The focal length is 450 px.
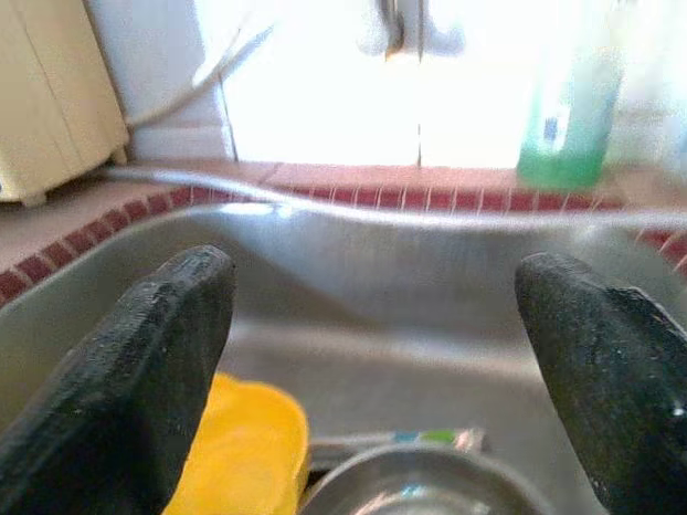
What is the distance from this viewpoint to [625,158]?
36.3 cm

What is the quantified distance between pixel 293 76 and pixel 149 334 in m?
0.384

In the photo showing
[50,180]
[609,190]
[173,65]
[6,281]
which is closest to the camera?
[6,281]

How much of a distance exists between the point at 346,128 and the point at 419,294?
17.2 cm

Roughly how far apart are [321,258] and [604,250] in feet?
0.684

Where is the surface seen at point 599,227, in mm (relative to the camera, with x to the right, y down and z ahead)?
(171, -20, 292)

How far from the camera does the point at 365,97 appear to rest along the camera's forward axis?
15.63 inches

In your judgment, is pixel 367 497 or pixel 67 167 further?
pixel 67 167

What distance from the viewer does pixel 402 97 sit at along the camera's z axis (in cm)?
38.9

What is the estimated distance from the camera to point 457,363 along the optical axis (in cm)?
37.1

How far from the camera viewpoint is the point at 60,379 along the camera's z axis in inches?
2.29

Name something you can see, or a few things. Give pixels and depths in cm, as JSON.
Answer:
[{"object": "cup", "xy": [240, 459], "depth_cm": 28.1}, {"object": "strainer", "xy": [411, 492], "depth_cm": 29.3}]

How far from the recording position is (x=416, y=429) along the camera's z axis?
0.334 m

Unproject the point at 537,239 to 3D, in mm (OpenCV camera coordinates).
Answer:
(137, -13, 310)

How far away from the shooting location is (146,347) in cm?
6.3

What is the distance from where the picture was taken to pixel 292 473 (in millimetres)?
267

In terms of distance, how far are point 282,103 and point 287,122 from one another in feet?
0.060
